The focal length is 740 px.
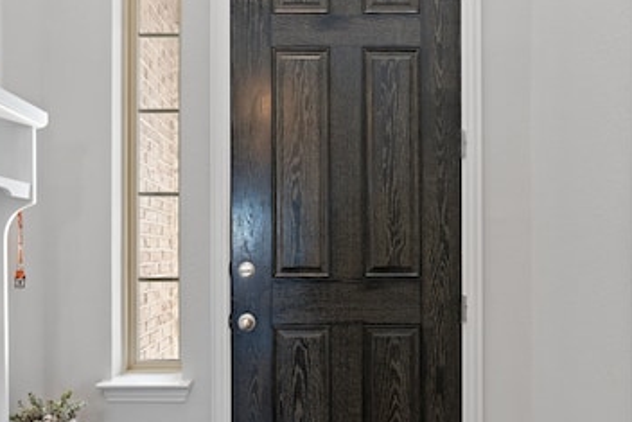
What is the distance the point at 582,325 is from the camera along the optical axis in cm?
224

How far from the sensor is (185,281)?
272 cm

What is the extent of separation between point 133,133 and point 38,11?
0.54 m

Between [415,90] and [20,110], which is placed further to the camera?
[415,90]

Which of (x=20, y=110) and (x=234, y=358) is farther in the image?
(x=234, y=358)

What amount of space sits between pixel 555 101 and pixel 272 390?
143cm

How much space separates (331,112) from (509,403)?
4.17 feet

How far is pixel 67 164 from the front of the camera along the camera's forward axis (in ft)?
8.98

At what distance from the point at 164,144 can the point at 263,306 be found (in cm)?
75

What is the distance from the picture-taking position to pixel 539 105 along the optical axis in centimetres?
270

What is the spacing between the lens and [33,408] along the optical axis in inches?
94.5

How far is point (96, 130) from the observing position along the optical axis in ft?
9.03

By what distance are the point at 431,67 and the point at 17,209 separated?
1.55 meters

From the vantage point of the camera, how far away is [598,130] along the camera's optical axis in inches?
84.2

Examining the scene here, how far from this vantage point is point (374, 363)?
8.88ft

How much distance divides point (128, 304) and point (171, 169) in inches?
21.7

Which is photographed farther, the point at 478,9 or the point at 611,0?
the point at 478,9

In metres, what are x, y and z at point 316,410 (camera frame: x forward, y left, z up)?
(2.69, 0.00, -0.74)

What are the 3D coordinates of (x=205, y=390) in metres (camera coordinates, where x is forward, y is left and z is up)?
(2.68, 0.41, -0.66)

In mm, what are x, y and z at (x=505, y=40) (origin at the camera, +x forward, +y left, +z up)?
(2807, -709, 635)

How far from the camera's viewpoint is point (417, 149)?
276cm
